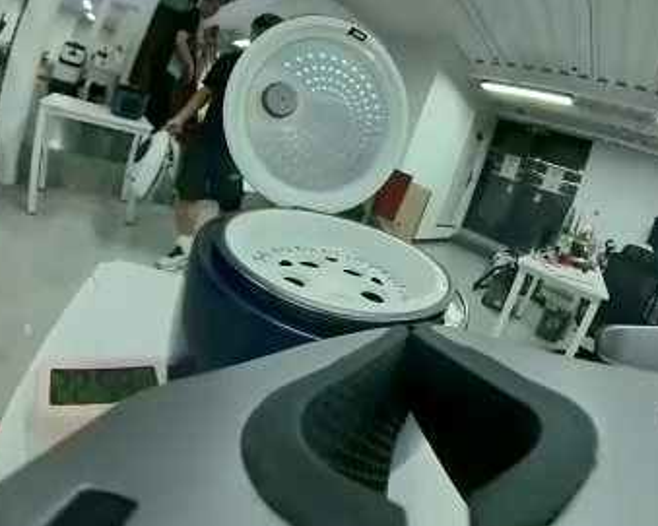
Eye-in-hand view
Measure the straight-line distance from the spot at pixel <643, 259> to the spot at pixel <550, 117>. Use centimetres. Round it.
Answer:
296 centimetres
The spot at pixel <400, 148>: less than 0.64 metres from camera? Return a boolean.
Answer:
True
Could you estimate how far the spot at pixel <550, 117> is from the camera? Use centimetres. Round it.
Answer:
322 centimetres
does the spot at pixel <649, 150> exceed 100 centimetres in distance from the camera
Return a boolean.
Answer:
True
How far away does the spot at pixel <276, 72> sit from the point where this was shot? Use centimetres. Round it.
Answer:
32 centimetres
